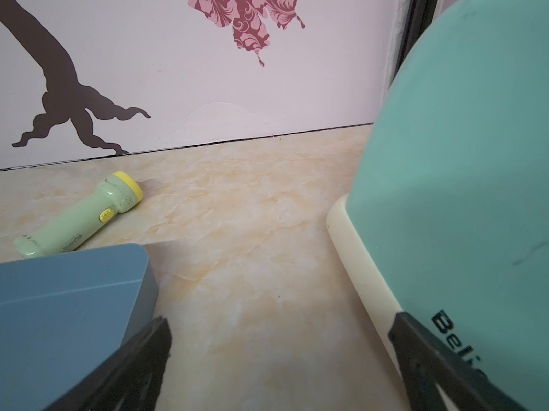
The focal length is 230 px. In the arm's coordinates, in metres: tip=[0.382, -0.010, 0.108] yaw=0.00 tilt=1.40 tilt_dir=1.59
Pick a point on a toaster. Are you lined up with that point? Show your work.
Toaster: at (495, 177)
Where the gripper would land if lowered straight down: (293, 407)
Offset right in the picture ≈ 0.087 m
Offset up in the picture ≈ 0.032 m
Picture right, in the arm's axes = (cos(yaw), sin(yaw)) = (cos(0.00), sin(0.00)) = (1.000, 0.000)
Picture up, in the arm's axes = (-sin(yaw), cos(yaw)) = (0.000, 1.000)
Move = offset right × picture right + offset up × picture up = 0.087 × (1.000, 0.000) + 0.032 × (0.000, 1.000) = (0.087, 0.032) m
Target = tip + move = (0.382, -0.010) + (0.087, 0.032) = (0.469, 0.022) m
Distance to move = √(0.087² + 0.032²) = 0.093 m
Lined up (within 0.02 m)? 0.093 ≥ 0.02, so no
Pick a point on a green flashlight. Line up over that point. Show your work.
Green flashlight: at (78, 220)
Where the gripper would land if lowered straight down: (293, 407)
Offset right in the picture ≈ -0.243 m
Offset up in the picture ≈ 0.151 m
Picture right, in the arm's axes = (cos(yaw), sin(yaw)) = (cos(0.00), sin(0.00)) = (1.000, 0.000)
Picture up, in the arm's axes = (-sin(yaw), cos(yaw)) = (0.000, 1.000)
Move = offset right × picture right + offset up × picture up = -0.243 × (1.000, 0.000) + 0.151 × (0.000, 1.000) = (-0.243, 0.151) m
Target = tip + move = (0.382, -0.010) + (-0.243, 0.151) = (0.139, 0.141) m
Distance to move = √((-0.243)² + 0.151²) = 0.286 m
Lined up to begin with (within 0.02 m)? 0.286 ≥ 0.02, so no
